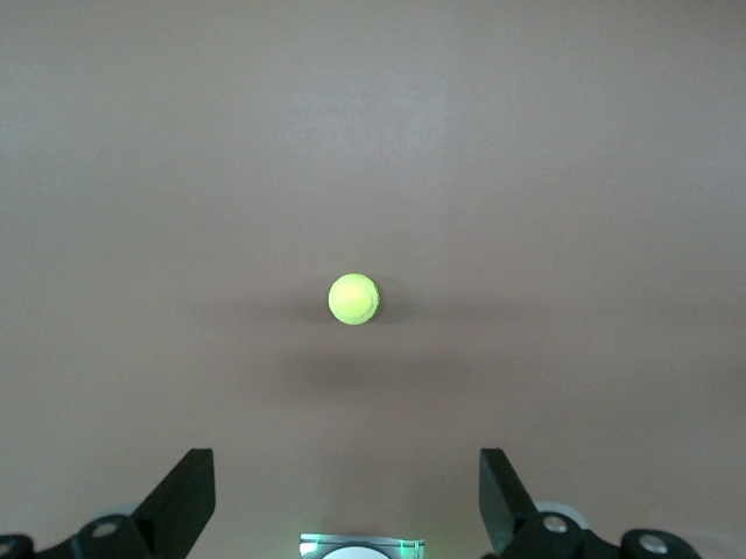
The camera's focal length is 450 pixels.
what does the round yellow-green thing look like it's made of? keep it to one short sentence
it looks like it's covered in fuzzy felt, like a tennis ball.
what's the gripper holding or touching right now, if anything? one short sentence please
the gripper isn't holding anything.
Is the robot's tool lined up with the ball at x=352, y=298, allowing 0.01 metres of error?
no
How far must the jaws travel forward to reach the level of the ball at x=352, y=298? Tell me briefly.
That'd be 0.411 metres.
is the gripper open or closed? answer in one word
open
